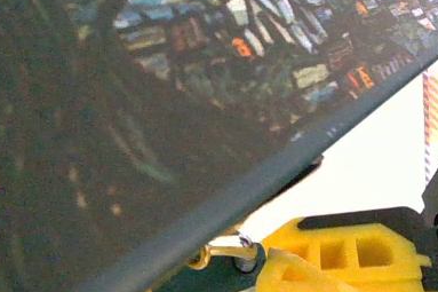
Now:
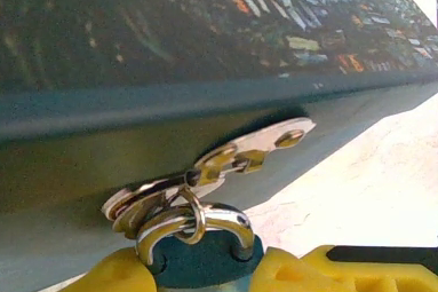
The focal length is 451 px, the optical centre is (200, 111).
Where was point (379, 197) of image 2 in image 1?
[361, 133]
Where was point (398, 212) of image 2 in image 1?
[380, 147]
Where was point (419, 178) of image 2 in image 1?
[401, 111]
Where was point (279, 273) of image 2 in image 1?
moved
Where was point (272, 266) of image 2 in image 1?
moved
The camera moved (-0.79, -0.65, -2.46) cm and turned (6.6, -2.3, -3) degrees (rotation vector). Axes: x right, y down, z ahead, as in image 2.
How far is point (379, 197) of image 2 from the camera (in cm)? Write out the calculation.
In image 1: (361, 133)
Lens distortion: small
Corrected for the turn = (361, 133) rotated by (-6.6, 2.3, 3) degrees = (381, 196)
Shift in x = 381 − 379 = 2 px, too small to triangulate
Estimated depth ≈ 39.5 cm
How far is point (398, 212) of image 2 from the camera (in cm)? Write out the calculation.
In image 1: (380, 147)
Lens distortion: small
Corrected for the turn = (380, 147) rotated by (-6.6, 2.3, 3) degrees = (401, 211)
Shift in x = 401 − 398 = 3 px, too small to triangulate
Estimated depth ≈ 42.9 cm
